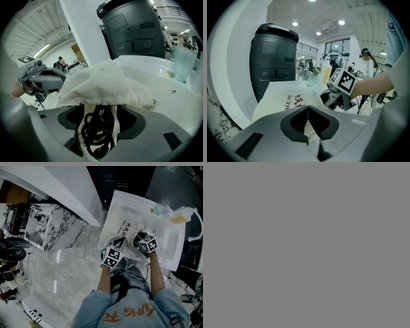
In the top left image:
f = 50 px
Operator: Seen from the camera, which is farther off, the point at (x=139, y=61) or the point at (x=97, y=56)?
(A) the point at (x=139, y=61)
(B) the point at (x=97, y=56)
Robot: B
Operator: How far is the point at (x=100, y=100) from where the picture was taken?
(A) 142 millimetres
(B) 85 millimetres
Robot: B
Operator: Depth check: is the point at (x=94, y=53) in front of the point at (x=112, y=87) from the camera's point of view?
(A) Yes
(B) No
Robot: B
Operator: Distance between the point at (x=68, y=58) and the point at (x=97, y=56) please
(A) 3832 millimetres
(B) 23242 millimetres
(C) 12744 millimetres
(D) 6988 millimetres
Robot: A
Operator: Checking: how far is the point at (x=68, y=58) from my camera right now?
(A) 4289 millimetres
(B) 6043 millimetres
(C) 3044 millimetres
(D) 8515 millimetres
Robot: C
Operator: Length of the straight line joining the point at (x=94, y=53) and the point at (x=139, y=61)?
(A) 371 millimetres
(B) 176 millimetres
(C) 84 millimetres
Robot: A
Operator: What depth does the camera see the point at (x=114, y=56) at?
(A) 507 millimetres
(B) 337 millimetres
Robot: A
